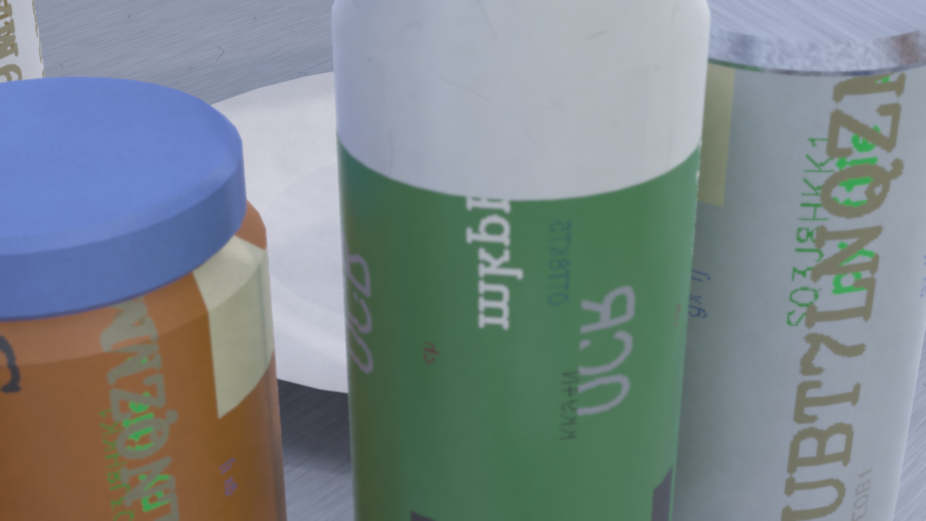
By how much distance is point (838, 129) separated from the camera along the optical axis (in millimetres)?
263

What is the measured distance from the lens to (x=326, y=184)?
19.05 inches

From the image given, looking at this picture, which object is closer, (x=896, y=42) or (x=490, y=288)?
(x=490, y=288)

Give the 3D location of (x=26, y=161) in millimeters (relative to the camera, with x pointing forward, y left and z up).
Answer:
(256, 74, 17)

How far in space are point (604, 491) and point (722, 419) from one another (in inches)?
2.05

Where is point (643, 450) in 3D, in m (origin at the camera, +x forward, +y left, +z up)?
(0.253, -0.030, -0.032)

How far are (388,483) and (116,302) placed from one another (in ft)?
0.182

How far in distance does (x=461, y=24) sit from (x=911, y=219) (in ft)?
0.357

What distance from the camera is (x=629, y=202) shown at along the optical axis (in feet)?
0.744

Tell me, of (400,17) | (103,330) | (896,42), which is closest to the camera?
(400,17)

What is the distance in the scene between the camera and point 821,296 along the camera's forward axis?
10.98 inches

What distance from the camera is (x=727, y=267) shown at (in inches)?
11.00

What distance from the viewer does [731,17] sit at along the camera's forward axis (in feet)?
0.886

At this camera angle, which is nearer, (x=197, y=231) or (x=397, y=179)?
(x=397, y=179)

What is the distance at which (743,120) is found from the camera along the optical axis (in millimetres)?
265

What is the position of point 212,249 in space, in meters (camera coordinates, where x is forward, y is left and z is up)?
(0.253, 0.042, 0.002)

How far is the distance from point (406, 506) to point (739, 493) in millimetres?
79

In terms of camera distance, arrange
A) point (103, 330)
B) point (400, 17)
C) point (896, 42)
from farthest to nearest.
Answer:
1. point (896, 42)
2. point (103, 330)
3. point (400, 17)

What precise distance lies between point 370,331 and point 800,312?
0.279 feet

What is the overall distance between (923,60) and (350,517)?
0.526 ft

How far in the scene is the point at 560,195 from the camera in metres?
0.222

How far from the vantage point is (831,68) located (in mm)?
258

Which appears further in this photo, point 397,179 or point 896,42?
point 896,42
